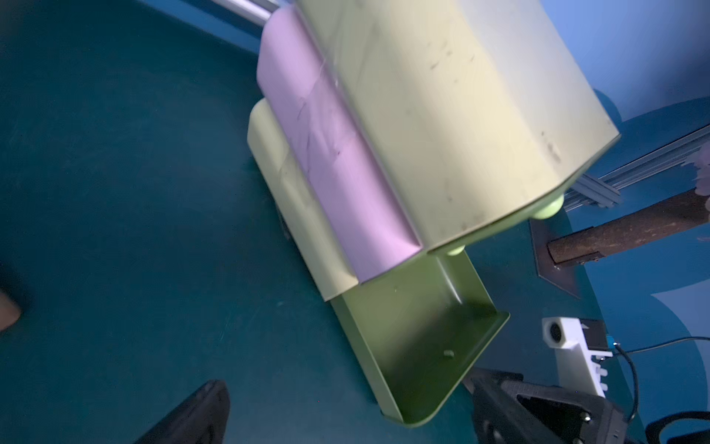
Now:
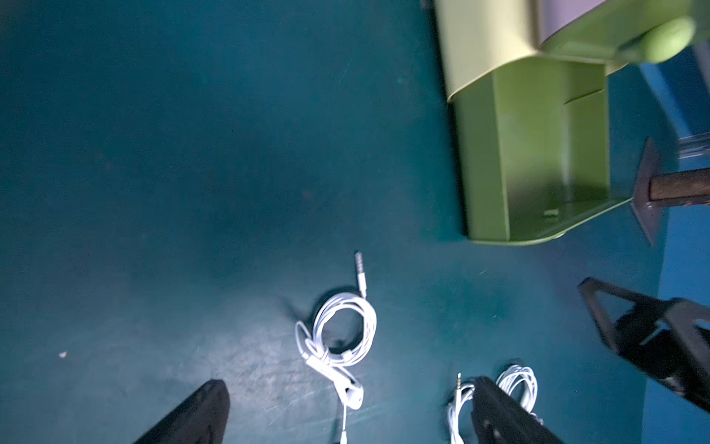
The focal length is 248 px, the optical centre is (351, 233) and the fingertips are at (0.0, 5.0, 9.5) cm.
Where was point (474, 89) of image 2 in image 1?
[336, 302]
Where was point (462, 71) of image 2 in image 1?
[324, 288]
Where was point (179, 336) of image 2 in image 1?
out of view
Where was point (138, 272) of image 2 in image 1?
out of view
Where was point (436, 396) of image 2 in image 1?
out of view
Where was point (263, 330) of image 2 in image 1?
out of view
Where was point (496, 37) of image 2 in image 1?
[333, 275]
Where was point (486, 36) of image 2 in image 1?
[327, 272]
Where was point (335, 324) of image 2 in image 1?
out of view
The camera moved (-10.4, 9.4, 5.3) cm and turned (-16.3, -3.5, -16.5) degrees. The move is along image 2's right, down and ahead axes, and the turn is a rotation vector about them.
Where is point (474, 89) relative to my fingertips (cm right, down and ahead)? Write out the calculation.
In image 1: (336, 302)
Lens distortion: small, but non-square pixels can throw off triangulation
Estimated depth: about 19.5 cm
Right of the camera: about 9.7 cm
Down from the camera: about -10.6 cm
Offset = (right, down, depth) - fingertips = (9.7, -10.6, 19.5) - (0.0, 5.0, 9.5) = (9.7, -15.6, 10.0) cm
Between the fingers? no
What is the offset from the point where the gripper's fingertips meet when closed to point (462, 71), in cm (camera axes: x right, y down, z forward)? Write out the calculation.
In image 1: (324, 288)
Lens distortion: small, but non-square pixels can throw off triangulation
Estimated depth: about 19.5 cm
Right of the camera: about 8.8 cm
Down from the camera: about -11.9 cm
Offset = (right, down, depth) - fingertips = (8.8, -11.9, 19.5) - (0.0, 5.0, 9.5) = (8.8, -16.9, 10.0) cm
Between the fingers? no
